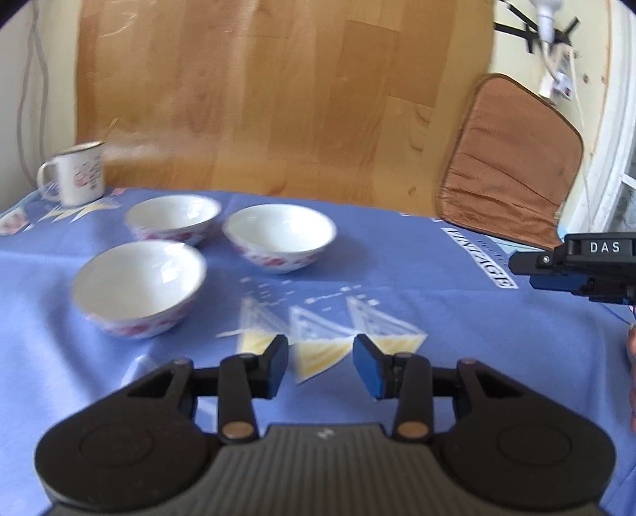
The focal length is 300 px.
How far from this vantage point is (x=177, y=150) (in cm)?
43.3

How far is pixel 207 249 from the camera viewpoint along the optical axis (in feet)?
0.87

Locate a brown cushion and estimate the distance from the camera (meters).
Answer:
(512,162), 0.475 meters

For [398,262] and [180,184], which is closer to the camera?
[398,262]

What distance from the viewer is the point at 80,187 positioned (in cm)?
30.7

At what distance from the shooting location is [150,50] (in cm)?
32.3

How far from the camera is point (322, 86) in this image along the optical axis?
408mm

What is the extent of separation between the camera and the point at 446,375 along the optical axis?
89 mm

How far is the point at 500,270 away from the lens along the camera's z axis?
339mm

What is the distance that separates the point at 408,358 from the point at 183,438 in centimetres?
7.5

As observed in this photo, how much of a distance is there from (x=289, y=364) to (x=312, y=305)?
2.49 inches

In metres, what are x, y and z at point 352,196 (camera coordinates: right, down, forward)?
(0.046, -0.127, 0.484)

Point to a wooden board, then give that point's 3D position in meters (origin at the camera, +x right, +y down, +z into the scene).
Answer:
(258,87), at (-0.107, -0.298, 0.400)

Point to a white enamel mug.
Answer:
(77, 175)

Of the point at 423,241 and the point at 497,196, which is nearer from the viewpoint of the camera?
the point at 423,241

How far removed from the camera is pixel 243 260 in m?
0.26

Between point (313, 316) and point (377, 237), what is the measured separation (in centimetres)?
17.4

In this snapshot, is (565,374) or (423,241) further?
(423,241)

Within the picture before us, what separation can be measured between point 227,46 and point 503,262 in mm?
536

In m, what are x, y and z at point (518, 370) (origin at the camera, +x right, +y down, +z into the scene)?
(0.155, 0.079, 0.192)

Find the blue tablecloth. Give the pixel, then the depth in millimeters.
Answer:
(398, 278), 278 millimeters
